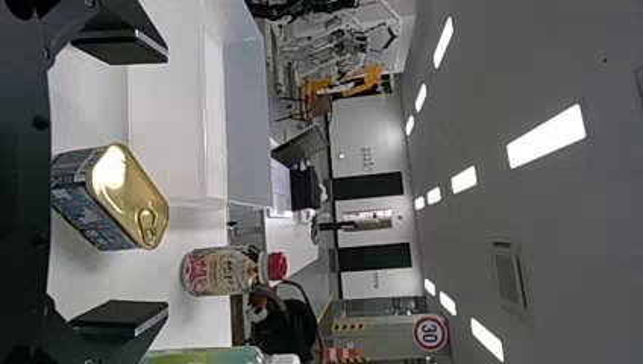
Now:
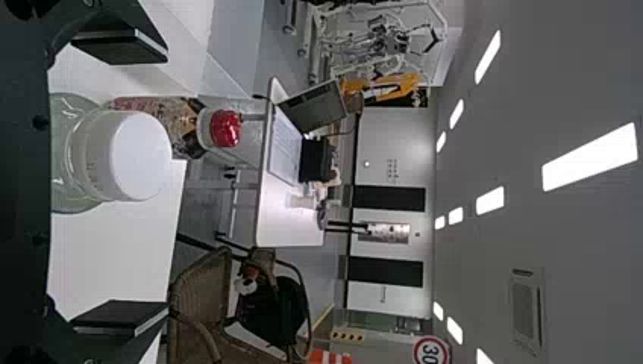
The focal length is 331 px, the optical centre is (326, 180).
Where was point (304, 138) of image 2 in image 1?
[291, 170]
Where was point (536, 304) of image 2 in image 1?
[517, 271]
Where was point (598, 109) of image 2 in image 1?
[548, 91]
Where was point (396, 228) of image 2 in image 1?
[379, 214]
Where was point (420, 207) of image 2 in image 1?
[399, 190]
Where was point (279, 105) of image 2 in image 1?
[271, 153]
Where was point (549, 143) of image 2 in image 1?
[510, 123]
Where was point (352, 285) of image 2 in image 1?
[345, 276]
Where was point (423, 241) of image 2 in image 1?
[407, 223]
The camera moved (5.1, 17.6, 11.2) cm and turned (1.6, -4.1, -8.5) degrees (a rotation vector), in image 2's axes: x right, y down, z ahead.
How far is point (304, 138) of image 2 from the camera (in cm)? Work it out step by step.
Same point in image 1: (291, 170)
Lens distortion: small
Without the rotation = (291, 170) rotated by (-1.6, 4.1, 8.5) degrees = (316, 176)
Disparity in y = 176 − 138 = 38 px
Pixels from centre = 176 − 180 = -4 px
Depth = (focal length × move down − pixels from centre × move ahead) / disparity = (331 × 17.6 − (-4) × 11.2) / 38 = (5825.6 − (-44.8)) / 38 = 5870.4 / 38 = 154.5 cm
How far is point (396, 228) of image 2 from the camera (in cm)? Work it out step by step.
Same point in image 1: (379, 214)
Lens distortion: small
Without the rotation = (379, 214) rotated by (-1.6, 4.1, 8.5) degrees = (397, 233)
Disparity in y = 233 − 228 = 5 px, too small to triangulate
Estimated depth ≈ 836.0 cm
